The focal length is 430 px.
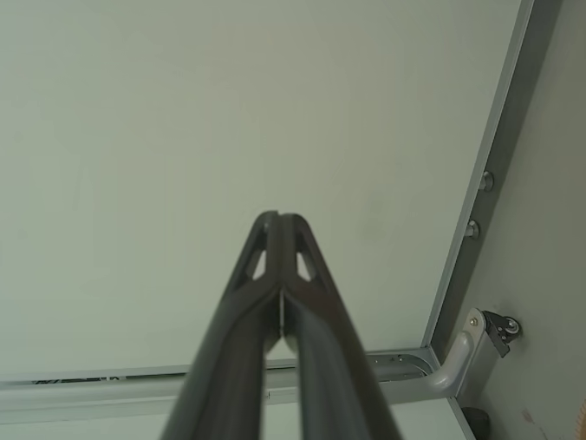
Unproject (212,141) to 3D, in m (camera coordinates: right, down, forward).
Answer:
(-0.122, -0.119, 0.636)

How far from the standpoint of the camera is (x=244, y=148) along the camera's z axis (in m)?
0.651

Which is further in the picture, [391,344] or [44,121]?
[391,344]

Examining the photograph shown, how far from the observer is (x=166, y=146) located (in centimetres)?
62.9

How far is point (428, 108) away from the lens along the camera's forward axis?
65.6 cm

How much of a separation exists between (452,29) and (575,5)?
0.174 meters

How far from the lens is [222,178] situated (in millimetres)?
672

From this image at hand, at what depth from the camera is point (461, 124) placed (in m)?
0.679

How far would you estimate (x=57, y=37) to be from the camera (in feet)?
1.709

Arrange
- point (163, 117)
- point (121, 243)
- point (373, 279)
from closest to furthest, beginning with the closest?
point (163, 117), point (121, 243), point (373, 279)

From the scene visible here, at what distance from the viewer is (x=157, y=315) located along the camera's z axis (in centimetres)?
80.9

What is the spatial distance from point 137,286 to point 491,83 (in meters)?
0.678

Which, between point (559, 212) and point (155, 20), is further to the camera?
point (559, 212)

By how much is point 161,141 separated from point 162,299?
1.044 feet

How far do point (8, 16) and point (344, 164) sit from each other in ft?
1.691

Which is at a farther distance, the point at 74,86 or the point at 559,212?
the point at 559,212

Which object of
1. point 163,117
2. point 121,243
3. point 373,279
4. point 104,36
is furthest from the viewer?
point 373,279

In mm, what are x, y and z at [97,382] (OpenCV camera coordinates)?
(-378, 314, 819)

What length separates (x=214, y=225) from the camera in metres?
0.718

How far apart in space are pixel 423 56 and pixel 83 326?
75.8cm

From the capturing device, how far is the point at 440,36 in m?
0.596

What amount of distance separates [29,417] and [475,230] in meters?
0.898

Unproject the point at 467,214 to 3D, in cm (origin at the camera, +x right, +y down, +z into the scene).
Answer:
(31.2, -1.0, 78.1)
